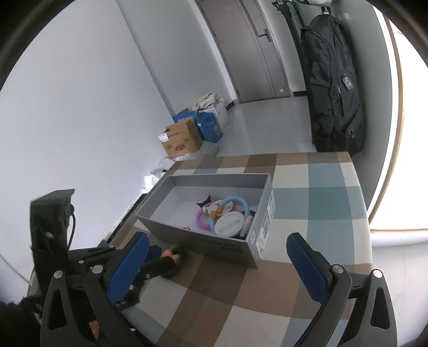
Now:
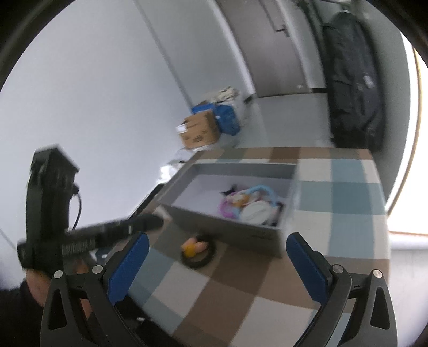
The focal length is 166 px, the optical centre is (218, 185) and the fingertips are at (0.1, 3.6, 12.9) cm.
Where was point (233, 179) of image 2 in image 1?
[209, 190]
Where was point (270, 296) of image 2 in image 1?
[247, 306]
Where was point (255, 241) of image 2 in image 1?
[229, 252]
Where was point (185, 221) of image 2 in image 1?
[163, 234]
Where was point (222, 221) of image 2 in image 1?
[195, 235]
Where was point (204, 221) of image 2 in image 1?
[180, 233]
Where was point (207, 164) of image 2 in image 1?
[183, 176]
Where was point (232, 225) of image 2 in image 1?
[204, 238]
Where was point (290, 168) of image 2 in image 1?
[264, 178]
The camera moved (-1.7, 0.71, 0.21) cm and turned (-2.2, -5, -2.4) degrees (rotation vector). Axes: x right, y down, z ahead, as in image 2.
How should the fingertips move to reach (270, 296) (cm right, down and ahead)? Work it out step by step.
Match in image 1: (247, 306)
Lens distortion: too large to triangulate
Depth ≈ 13.9 cm
Right of the camera ≈ 5.4 cm
Down from the camera ≈ 11.7 cm
Offset = (right, down, depth) - fingertips = (5.4, 11.7, 13.9) - (0.1, 3.6, 12.9) = (5.3, 8.1, 1.0) cm
Between the fingers? no
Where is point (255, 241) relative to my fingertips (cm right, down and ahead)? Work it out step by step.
Match in image 1: (229, 252)
Lens distortion: too large to triangulate
Depth ≈ 16.5 cm
Right of the camera ≈ 3.9 cm
Down from the camera ≈ 5.9 cm
Offset = (right, down, depth) - fingertips = (3.9, 5.9, 16.5) - (0.1, 3.6, 12.9) = (3.8, 2.3, 3.6) cm
Between the fingers? no
